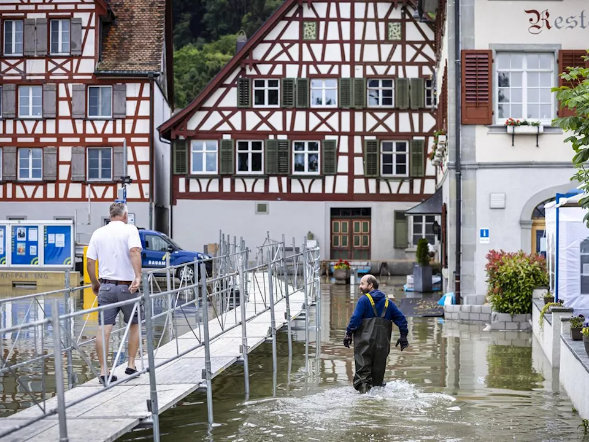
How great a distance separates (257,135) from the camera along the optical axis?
120ft

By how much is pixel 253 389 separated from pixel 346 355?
3349mm

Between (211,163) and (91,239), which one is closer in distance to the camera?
(91,239)

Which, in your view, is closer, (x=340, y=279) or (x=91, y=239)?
(x=91, y=239)

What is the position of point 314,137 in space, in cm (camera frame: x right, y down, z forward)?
(77, -323, 3653)

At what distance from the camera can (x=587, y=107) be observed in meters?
10.6

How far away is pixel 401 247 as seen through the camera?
36270 millimetres

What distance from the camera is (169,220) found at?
36.8 m

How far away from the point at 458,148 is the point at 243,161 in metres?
17.1

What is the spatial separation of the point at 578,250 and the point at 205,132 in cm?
2175

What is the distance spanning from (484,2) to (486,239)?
510 centimetres

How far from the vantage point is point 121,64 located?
3695 centimetres

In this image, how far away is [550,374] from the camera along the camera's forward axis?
508 inches

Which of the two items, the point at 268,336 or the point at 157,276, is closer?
the point at 268,336

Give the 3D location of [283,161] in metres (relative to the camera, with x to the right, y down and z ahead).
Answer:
(-0.41, -2.29, 36.39)

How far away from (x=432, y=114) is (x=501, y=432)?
27.8m

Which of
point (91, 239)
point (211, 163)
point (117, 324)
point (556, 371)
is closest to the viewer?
point (91, 239)

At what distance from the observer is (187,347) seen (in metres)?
12.1

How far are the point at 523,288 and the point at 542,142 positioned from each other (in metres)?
3.70

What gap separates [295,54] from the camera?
36.2 meters

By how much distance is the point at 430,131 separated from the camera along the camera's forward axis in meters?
36.2

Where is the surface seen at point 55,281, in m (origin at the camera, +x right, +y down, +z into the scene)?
(-7.50, 1.90, 30.12)

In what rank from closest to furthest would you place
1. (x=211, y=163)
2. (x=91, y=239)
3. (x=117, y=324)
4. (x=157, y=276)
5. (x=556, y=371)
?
(x=91, y=239) < (x=556, y=371) < (x=117, y=324) < (x=157, y=276) < (x=211, y=163)
